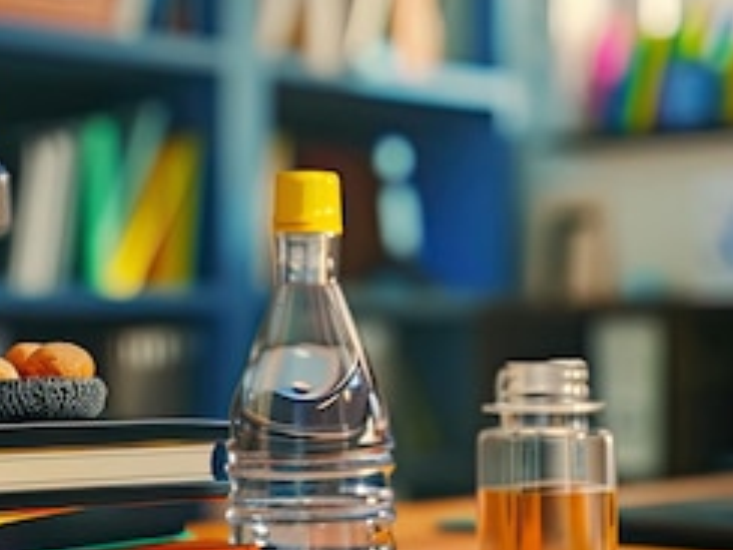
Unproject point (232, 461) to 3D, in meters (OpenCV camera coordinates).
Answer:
(-0.07, 0.09, 1.04)

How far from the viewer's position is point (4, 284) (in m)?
3.50

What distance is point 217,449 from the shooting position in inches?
39.1

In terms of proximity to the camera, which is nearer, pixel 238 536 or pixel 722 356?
pixel 238 536

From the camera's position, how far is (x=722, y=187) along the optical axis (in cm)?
420

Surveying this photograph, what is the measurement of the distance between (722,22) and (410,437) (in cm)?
106

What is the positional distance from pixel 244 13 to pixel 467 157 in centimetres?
82

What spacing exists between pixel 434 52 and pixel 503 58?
7.2 inches

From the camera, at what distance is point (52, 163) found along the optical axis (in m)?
3.53

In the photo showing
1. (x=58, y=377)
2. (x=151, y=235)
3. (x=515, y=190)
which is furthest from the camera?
(x=515, y=190)

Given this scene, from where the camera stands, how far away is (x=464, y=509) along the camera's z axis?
1739 mm

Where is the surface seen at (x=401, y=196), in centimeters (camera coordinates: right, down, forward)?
(7, -16, 440)

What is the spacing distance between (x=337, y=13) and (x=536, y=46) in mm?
645

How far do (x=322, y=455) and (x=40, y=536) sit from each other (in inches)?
6.5

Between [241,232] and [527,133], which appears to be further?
[527,133]

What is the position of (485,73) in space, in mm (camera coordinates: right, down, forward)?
(246, -417, 4313)

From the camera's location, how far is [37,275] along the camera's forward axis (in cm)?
353

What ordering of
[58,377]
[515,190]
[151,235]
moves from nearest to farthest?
1. [58,377]
2. [151,235]
3. [515,190]

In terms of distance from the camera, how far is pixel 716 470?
153 inches

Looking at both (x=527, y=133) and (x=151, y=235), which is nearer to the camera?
(x=151, y=235)

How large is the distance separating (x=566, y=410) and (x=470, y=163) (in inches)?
135

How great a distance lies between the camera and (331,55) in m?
3.97

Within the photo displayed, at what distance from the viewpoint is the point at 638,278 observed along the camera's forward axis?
430 cm
